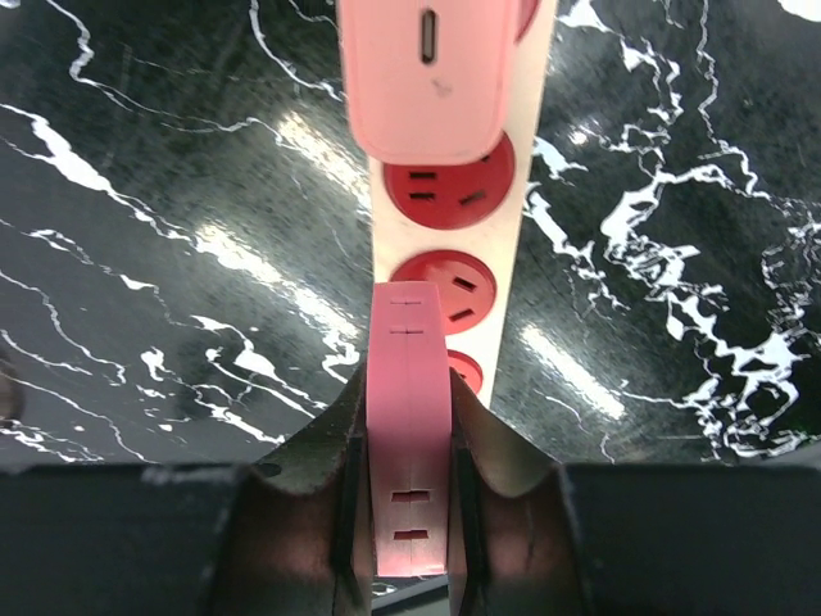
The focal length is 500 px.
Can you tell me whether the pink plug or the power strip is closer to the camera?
the pink plug
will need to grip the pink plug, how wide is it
17mm
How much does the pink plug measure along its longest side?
71mm
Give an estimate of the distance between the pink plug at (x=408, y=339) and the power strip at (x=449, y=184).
51mm
